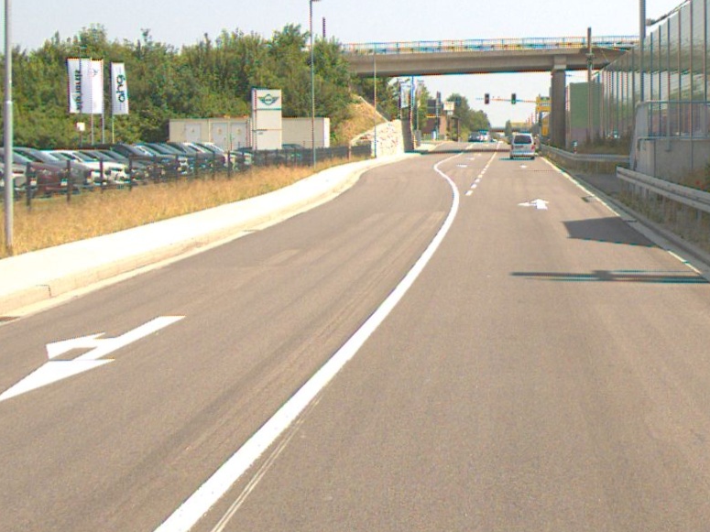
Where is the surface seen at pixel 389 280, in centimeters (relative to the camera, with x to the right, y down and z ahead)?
(42, 17, 1790)

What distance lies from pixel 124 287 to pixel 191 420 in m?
9.88

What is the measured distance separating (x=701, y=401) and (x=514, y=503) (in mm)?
3065

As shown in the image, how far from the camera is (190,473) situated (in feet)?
24.7

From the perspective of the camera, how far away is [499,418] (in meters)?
8.95

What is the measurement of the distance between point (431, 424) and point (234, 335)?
4.69 metres

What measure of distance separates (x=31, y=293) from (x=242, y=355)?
580 centimetres

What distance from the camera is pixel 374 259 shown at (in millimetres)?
21072

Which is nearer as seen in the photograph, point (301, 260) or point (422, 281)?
point (422, 281)

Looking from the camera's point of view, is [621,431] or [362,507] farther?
[621,431]

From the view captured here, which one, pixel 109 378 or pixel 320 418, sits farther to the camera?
pixel 109 378

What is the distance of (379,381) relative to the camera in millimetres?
10305

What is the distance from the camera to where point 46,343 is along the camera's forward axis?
43.3 feet

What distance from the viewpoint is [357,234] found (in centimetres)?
2689

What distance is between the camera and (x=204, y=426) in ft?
28.7

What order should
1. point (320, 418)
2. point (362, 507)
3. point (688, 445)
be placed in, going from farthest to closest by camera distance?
1. point (320, 418)
2. point (688, 445)
3. point (362, 507)

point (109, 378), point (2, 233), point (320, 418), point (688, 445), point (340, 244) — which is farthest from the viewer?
point (340, 244)

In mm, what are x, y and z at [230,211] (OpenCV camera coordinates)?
(-2825, -1221, 34609)

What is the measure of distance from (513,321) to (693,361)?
270cm

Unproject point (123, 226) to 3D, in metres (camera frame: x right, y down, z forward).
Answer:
(-4.14, -0.69, 27.42)

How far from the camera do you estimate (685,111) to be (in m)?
38.8

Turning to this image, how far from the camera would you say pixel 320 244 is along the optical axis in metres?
24.6

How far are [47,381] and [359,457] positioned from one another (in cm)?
382
